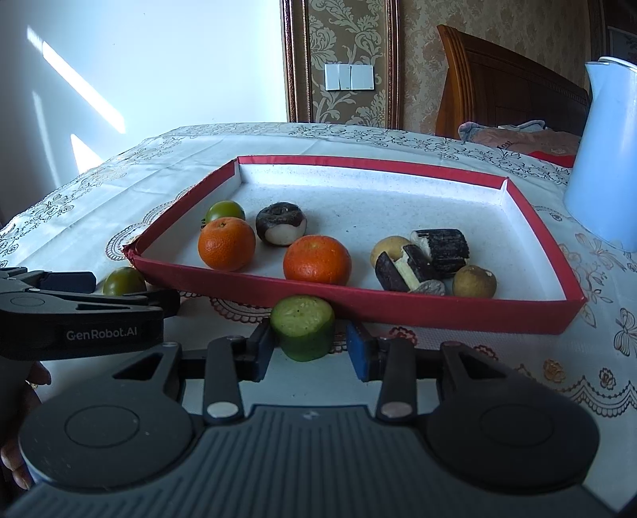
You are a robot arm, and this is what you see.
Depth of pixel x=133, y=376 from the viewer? 0.067 meters
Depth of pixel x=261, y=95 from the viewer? 0.837 meters
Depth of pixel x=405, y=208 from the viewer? 0.279 meters
